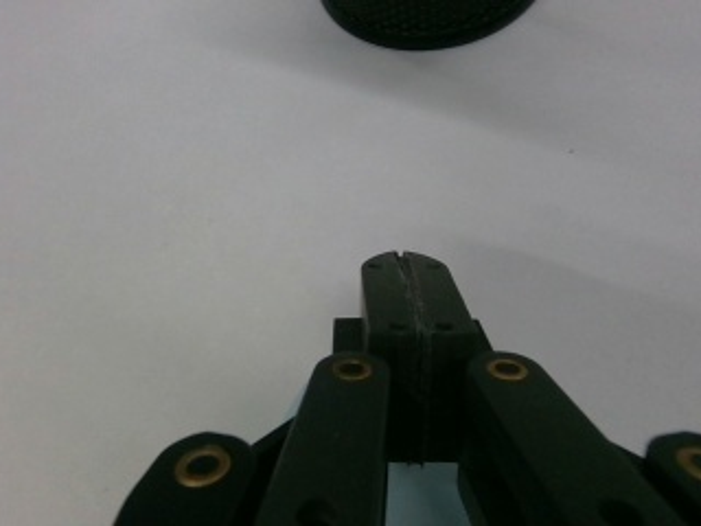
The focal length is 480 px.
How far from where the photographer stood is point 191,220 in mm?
150

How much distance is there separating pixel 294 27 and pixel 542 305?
128 mm

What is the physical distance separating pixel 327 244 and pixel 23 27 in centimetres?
16.9

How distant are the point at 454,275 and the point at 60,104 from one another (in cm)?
15.8

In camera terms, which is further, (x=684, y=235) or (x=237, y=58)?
(x=237, y=58)

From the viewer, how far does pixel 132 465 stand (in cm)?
12.6

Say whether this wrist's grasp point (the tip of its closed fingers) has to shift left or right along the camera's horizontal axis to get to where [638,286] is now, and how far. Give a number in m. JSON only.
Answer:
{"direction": "right", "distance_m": 0.062}

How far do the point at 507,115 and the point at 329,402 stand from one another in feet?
0.37

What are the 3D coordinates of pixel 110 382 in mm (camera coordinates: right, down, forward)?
(-68, 34, 135)

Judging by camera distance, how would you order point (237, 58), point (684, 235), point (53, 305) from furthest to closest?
point (237, 58), point (53, 305), point (684, 235)

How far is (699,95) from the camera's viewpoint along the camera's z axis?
133mm

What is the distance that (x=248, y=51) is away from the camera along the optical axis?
6.69 inches

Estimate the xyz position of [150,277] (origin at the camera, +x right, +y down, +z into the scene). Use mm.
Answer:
(-61, 4, 145)

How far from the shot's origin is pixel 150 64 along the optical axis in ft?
0.58

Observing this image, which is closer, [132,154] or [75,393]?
[75,393]

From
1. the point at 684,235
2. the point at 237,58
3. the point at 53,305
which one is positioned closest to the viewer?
the point at 684,235

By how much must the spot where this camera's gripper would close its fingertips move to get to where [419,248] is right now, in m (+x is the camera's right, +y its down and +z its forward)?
(0.009, -0.010, 0.020)

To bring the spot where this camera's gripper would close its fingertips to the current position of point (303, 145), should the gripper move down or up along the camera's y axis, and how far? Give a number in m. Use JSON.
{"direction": "up", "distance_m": 0.044}

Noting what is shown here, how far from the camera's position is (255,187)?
149 millimetres

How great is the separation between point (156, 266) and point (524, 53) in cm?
13.2

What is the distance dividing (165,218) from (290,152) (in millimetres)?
45

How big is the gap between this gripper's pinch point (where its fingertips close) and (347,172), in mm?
49

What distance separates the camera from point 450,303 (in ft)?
0.28

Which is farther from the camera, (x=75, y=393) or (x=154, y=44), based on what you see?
(x=154, y=44)

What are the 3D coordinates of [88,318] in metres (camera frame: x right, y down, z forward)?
(-0.079, 0.017, 0.144)

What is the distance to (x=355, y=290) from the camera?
5.19 inches

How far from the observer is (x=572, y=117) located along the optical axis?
138 millimetres
